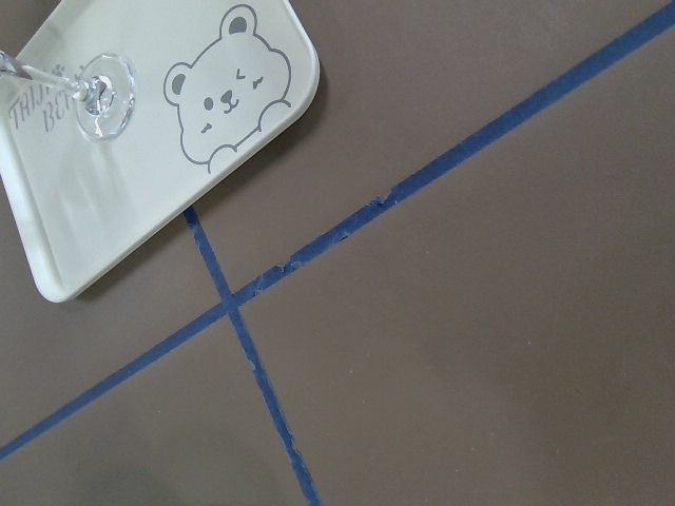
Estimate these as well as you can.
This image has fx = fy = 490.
The surface at [594, 121] appears at a camera distance of 23.9 centimetres.
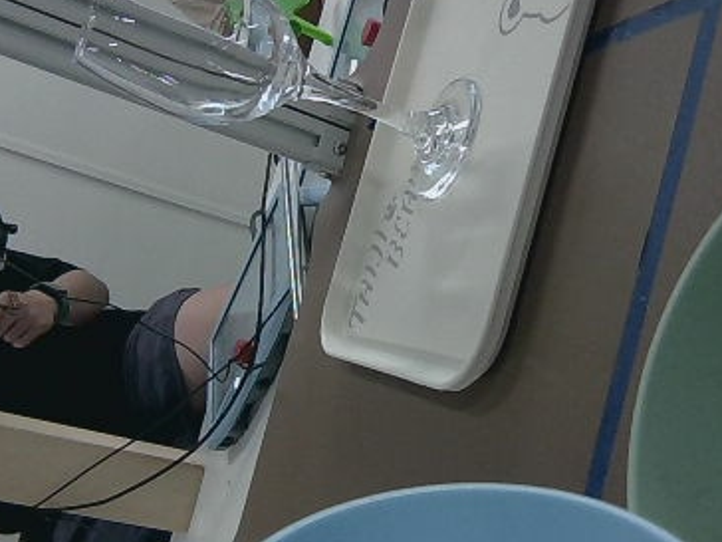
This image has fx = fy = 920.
The surface at [86, 376] appears at a camera distance of 149.2 centimetres.
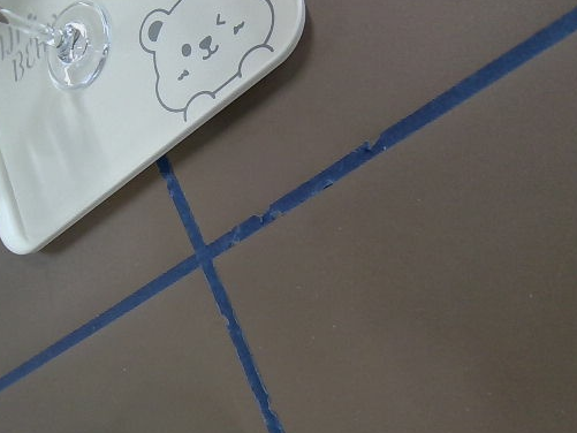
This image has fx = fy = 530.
The surface at [333, 359] appears at a camera distance of 30.8 centimetres.
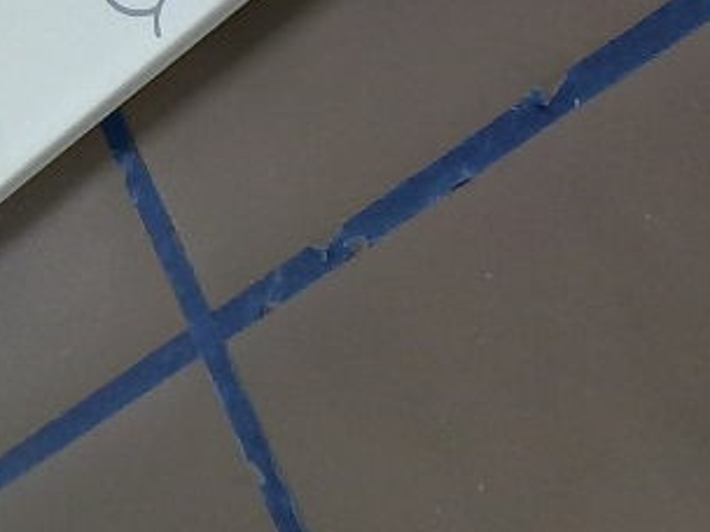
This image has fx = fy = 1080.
The surface at [120, 339] appears at a camera distance of 36.0 centimetres.
